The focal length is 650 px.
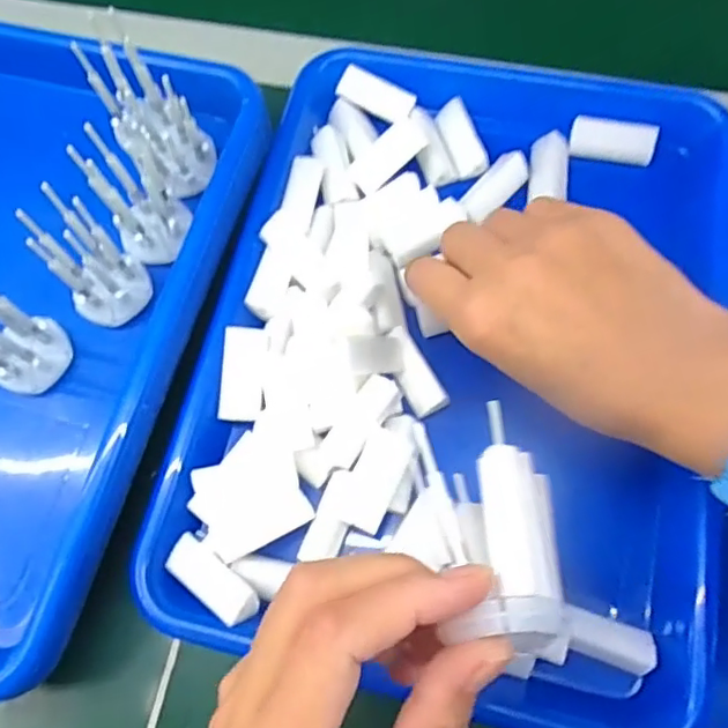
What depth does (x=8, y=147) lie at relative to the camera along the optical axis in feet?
1.42

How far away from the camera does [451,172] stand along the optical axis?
374 mm

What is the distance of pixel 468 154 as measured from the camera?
0.37 m

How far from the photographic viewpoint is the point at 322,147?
0.38 m

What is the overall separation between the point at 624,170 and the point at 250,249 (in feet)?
0.72

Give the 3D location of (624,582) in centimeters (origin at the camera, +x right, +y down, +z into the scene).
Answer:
(11.8, 9.9, 29.5)

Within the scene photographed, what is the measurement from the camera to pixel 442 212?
0.36m

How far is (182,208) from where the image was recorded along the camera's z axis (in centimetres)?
34.9

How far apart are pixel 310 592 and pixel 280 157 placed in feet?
0.84

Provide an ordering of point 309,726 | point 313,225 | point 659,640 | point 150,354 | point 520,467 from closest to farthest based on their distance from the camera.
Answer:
1. point 309,726
2. point 520,467
3. point 659,640
4. point 150,354
5. point 313,225

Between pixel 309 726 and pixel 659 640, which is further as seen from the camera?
pixel 659 640

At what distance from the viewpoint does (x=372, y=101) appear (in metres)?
0.38

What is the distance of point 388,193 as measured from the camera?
364mm

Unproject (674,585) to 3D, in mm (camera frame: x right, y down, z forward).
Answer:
(134, 96, 282)

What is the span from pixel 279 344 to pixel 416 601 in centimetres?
17.9

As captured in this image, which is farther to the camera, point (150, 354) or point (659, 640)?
point (150, 354)

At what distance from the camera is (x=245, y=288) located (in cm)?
33.8

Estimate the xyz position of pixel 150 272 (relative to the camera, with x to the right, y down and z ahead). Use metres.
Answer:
(-0.112, -0.048, 0.342)

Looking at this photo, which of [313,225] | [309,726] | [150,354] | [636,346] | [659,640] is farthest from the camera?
[313,225]

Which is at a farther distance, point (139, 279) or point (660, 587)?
point (139, 279)

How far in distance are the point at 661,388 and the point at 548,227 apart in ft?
0.25

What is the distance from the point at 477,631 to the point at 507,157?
0.26 meters

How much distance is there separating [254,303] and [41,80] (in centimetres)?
24.1
